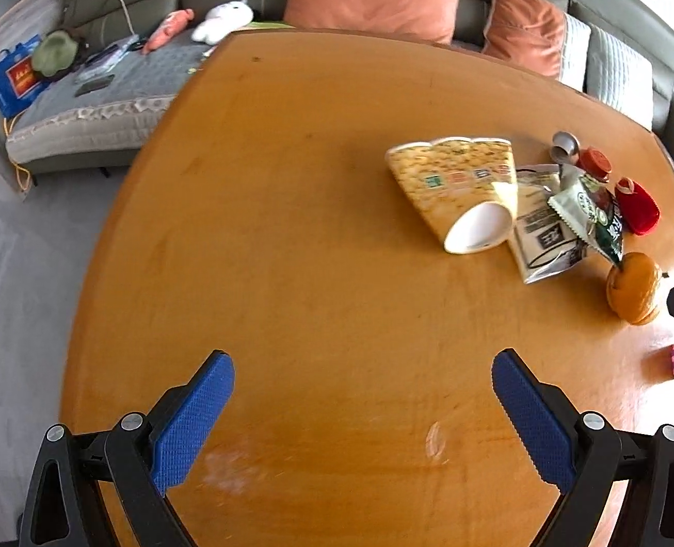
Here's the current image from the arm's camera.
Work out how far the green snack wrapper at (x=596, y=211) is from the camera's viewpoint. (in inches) 7.5
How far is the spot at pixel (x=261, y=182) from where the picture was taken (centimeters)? 22.9
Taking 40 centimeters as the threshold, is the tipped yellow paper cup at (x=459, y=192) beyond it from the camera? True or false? False
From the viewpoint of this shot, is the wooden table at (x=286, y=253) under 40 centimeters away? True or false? True
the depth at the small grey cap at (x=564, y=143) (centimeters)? 23.8
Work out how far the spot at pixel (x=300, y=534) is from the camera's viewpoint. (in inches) 5.4
